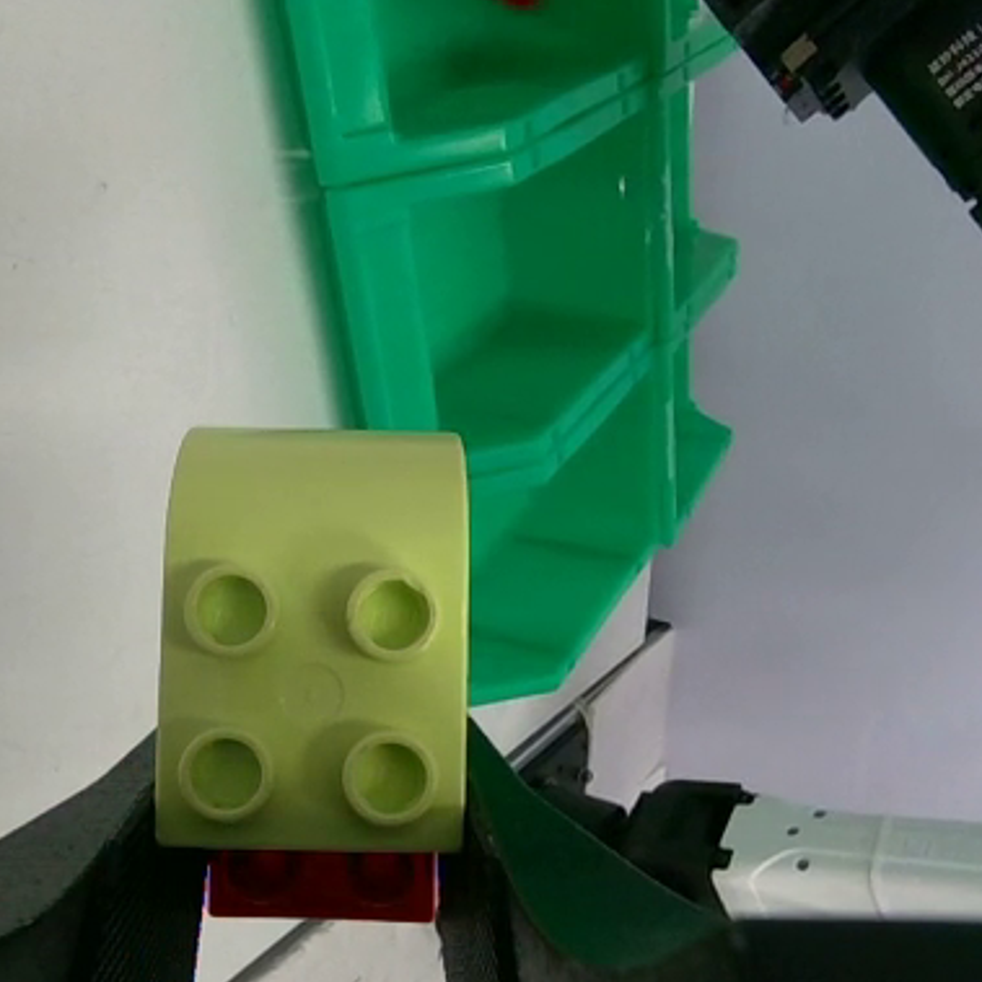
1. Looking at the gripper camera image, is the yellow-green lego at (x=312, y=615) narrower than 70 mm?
Yes
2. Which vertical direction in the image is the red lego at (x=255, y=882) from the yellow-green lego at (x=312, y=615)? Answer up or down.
Down
